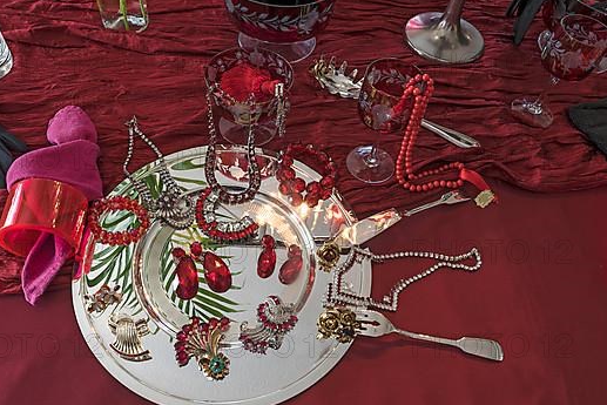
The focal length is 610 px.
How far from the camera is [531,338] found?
0.62 metres

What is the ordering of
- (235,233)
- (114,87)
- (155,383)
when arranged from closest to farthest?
1. (155,383)
2. (235,233)
3. (114,87)

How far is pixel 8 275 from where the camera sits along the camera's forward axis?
1.94 feet

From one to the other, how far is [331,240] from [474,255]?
16 cm

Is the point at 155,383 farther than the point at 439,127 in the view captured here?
No

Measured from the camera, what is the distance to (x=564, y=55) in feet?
2.47

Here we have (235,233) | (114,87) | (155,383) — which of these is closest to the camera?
(155,383)

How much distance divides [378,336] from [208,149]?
0.96ft

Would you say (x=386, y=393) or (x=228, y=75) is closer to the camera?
(x=386, y=393)

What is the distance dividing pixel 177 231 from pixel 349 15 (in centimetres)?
44

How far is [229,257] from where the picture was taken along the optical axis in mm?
630

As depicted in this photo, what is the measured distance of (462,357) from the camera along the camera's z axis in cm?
60

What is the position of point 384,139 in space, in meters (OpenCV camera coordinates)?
(0.10, -0.08, 0.76)

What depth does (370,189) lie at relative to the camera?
2.31ft

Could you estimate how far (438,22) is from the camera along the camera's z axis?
0.88 m

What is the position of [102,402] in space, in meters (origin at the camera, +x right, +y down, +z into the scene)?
(-0.18, 0.18, 0.54)

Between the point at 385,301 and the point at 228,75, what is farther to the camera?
the point at 228,75

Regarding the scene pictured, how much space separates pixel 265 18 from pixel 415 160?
25 cm

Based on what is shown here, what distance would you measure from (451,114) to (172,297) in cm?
43

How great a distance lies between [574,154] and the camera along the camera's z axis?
77 centimetres

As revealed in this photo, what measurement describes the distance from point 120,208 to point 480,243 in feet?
1.31

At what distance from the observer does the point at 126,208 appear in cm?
65

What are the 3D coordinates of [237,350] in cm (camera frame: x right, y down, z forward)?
(-6, 14, 58)
